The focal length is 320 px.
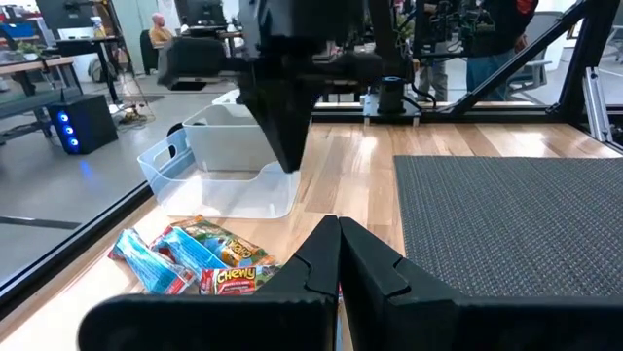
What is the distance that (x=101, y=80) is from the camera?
12.307ft

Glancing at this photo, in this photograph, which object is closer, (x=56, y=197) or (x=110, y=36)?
(x=56, y=197)

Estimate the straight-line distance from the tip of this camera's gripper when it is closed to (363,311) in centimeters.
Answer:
3.9

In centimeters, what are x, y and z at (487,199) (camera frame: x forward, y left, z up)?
(41.1, -22.7, -2.7)

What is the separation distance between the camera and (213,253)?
323 mm

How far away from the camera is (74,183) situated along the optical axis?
237.4 centimetres

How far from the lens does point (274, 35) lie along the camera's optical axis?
24.7 centimetres

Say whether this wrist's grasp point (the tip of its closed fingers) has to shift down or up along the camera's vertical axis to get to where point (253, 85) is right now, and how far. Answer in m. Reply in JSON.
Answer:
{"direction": "up", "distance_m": 0.095}

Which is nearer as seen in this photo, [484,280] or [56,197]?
[484,280]

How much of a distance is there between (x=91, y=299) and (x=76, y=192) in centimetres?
244.9

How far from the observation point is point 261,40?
0.249 m

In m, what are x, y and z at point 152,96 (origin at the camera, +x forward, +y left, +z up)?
(4.558, 2.354, 1.200)

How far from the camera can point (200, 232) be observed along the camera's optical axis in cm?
36.6

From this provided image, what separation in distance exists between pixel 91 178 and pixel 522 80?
13.689 ft

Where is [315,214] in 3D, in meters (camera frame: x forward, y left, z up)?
(0.407, -0.002, -0.046)

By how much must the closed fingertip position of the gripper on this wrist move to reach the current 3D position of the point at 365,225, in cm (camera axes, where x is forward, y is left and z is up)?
(26.8, -5.1, -3.7)

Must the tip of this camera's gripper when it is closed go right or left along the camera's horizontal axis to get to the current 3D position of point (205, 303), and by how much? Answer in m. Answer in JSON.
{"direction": "left", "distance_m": 0.022}

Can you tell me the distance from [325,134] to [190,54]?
1.573 feet

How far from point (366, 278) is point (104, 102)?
359.8cm

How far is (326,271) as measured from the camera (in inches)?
2.65

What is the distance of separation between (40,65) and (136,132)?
1154 millimetres

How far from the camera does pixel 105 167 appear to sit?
2627mm

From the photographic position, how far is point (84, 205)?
2075 mm

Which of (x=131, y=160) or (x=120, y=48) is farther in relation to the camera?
(x=120, y=48)

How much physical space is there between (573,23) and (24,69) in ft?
10.137

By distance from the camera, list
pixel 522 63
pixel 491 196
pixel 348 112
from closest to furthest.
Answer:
pixel 491 196
pixel 522 63
pixel 348 112

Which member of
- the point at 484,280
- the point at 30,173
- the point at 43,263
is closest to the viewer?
the point at 484,280
